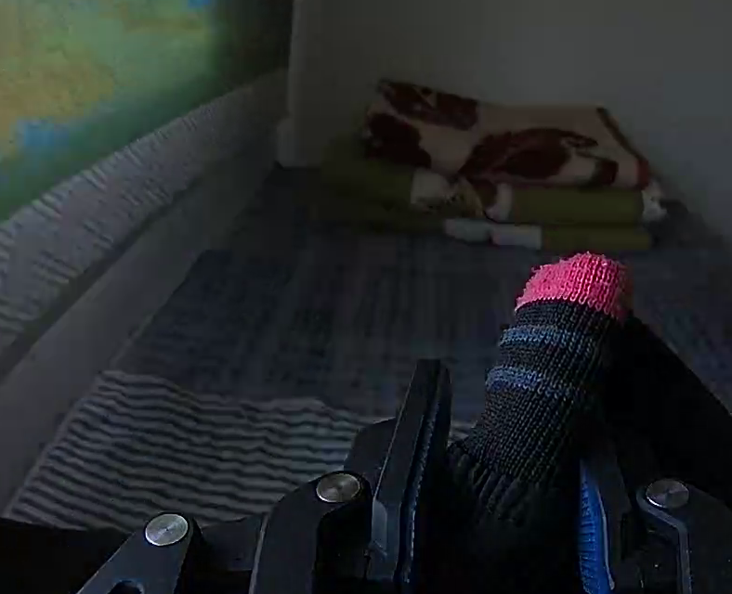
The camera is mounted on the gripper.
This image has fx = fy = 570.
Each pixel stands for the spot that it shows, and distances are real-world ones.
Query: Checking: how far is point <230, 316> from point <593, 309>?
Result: 1.012 m
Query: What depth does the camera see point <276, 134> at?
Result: 1.720 m
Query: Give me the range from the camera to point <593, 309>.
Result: 0.090 m
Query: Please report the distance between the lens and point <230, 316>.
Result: 1.059 m
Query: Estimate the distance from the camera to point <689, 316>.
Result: 1.047 m
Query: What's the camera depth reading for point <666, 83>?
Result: 1.453 m
